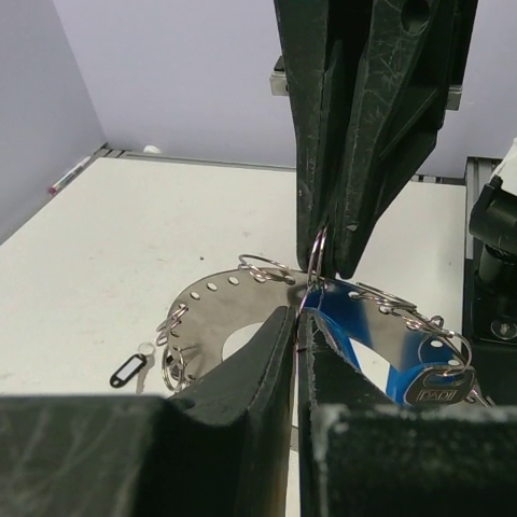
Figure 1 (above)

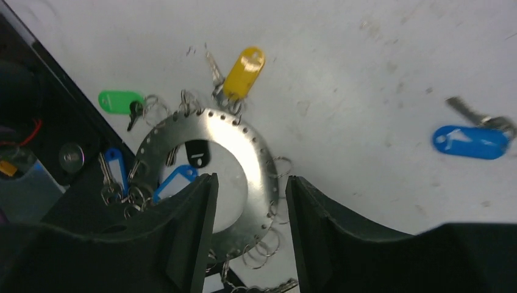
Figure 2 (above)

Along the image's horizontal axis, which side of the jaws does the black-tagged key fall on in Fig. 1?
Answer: right
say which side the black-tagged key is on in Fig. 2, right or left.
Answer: left
